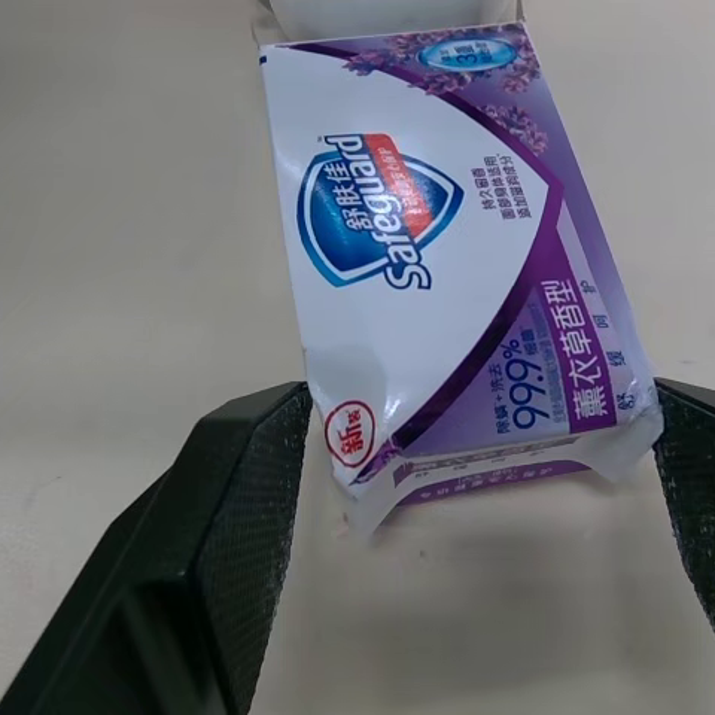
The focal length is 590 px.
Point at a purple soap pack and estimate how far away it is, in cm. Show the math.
Position in the image: (450, 253)
Edges: (291, 273), (594, 207)
Size in pixels = sqrt((594 - 291)^2 + (273 - 207)^2) = 310 px
Physical size ≈ 5.6 cm
Distance from the camera = focal length * physical size / size in pixels = 590 * 5.6 / 310 = 10.7 cm
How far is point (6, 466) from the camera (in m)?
0.11
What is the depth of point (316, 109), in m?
0.12
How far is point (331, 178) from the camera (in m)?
0.11
